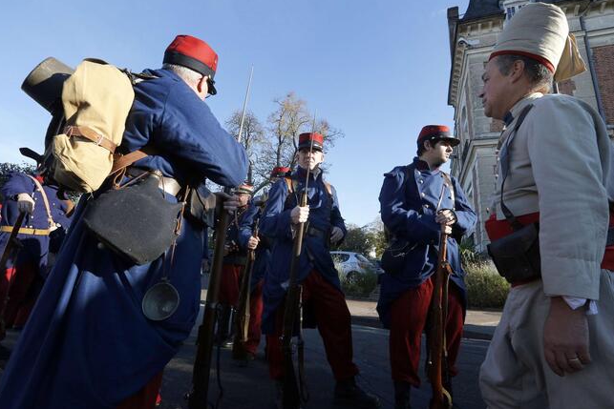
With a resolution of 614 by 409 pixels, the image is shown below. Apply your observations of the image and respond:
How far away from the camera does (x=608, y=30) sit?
16244mm

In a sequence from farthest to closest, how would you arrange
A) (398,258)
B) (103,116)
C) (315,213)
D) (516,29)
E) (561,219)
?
(315,213), (398,258), (516,29), (103,116), (561,219)

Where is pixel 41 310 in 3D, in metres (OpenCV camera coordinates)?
(-1.04, 0.42, 1.50)

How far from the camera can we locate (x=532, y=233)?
1345 millimetres

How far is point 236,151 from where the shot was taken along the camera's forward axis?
1.81m

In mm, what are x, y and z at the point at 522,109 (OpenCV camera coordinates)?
(900, -398, 1550)

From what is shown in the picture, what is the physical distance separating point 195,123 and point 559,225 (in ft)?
4.80

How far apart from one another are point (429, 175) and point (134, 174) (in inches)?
95.4

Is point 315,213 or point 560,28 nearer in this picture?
point 560,28

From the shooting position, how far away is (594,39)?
1641 cm

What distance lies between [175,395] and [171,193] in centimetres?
222

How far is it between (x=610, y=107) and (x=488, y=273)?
38.2 feet

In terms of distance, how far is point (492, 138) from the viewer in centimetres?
1659

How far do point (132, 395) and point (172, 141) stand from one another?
101 cm

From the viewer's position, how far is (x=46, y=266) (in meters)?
4.87

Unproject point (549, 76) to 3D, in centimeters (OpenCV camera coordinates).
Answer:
(109, -58, 167)

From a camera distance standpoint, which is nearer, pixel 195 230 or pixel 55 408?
pixel 55 408

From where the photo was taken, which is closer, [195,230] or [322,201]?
[195,230]

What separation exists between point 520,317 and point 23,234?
5442 millimetres

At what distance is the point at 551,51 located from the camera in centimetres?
165

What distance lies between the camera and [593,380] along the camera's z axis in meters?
1.17

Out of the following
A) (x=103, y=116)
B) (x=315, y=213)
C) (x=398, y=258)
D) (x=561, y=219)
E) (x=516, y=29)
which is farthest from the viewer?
(x=315, y=213)

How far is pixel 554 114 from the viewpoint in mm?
1362
